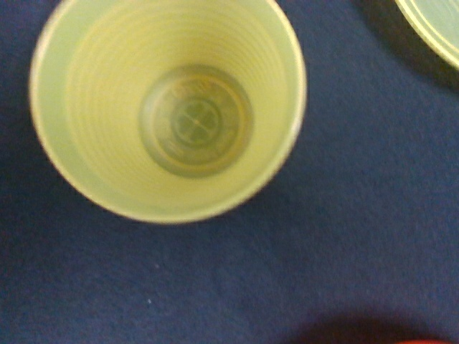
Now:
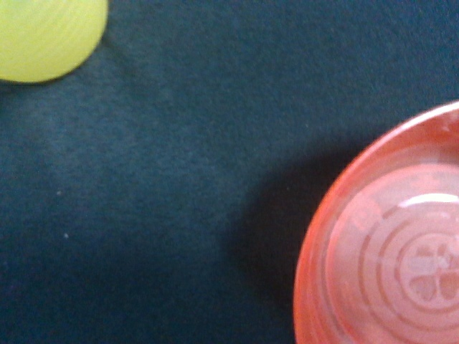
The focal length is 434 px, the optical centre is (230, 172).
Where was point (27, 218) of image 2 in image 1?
[126, 277]
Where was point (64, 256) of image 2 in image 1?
[142, 317]
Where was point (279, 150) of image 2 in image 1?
[337, 304]
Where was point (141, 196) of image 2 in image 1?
[218, 295]
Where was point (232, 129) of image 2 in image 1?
[308, 273]
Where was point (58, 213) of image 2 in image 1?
[150, 283]
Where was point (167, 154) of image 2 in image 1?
[250, 271]
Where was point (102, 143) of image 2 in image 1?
[205, 243]
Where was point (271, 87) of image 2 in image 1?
[351, 253]
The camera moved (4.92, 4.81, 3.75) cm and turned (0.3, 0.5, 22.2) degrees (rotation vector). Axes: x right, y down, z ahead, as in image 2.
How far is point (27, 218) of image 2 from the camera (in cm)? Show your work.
Same point in image 1: (126, 277)
Lens distortion: small
With the camera's turn undone = (126, 277) rotated by (-0.3, -0.5, -22.2) degrees = (170, 312)
Shift in x = 170 − 27 = 143 px
Pixels from centre = 170 − 230 = -60 px
Depth = (focal length × move right − pixels from centre × move ahead) / shift = (434 × 4.92 − (-60) × 3.75) / 143 = (2135.28 − (-225)) / 143 = 2360.28 / 143 = 16.5 cm
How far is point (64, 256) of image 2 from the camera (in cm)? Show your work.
Same point in image 1: (142, 317)
Lens distortion: small
With the camera's turn undone = (142, 317) rotated by (-0.3, -0.5, -22.2) degrees = (200, 343)
Shift in x = 200 − 64 = 136 px
Pixels from centre = 200 − 230 = -30 px
Depth = (focal length × move right − pixels from centre × move ahead) / shift = (434 × 4.92 − (-30) × 3.75) / 136 = (2135.28 − (-112.5)) / 136 = 2247.78 / 136 = 16.5 cm
